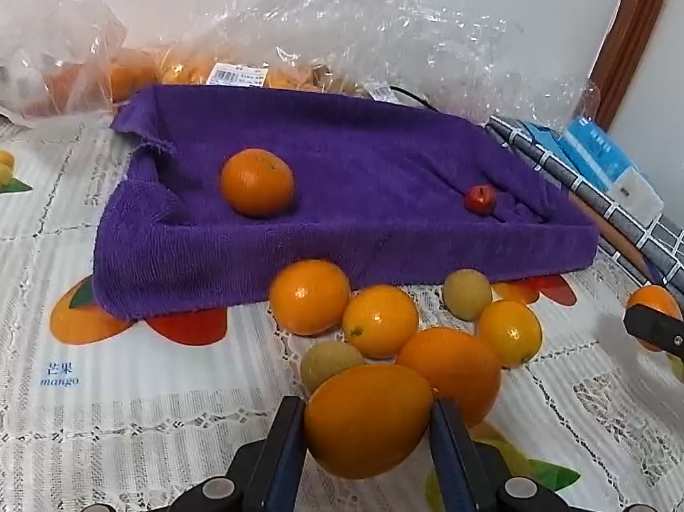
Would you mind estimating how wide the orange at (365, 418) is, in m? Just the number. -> 0.033
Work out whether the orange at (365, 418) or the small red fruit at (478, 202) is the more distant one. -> small red fruit
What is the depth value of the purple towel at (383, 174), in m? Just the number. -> 0.320
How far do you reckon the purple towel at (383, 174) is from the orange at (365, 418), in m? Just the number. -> 0.252
